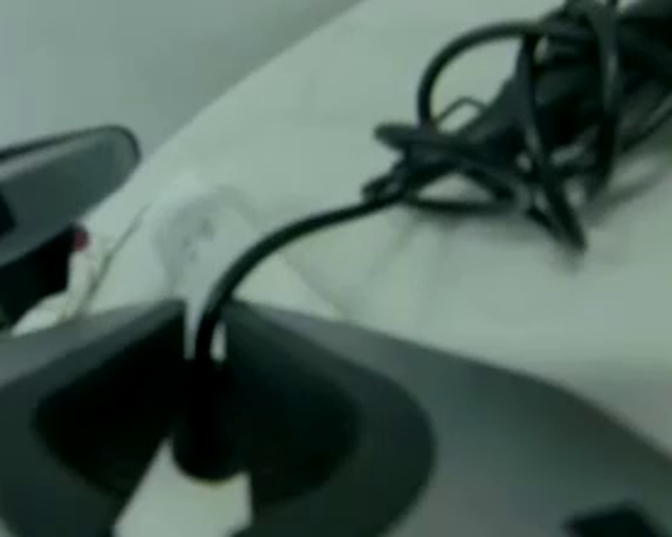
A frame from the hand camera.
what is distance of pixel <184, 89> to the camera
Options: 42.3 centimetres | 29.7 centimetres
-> 42.3 centimetres
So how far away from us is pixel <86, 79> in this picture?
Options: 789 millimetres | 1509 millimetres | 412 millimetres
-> 412 millimetres
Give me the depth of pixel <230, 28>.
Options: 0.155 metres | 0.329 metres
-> 0.329 metres
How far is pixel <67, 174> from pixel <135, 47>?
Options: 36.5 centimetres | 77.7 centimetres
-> 36.5 centimetres
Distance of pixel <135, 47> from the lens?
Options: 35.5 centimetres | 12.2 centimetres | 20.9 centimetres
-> 35.5 centimetres
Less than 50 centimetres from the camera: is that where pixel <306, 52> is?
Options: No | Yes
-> Yes
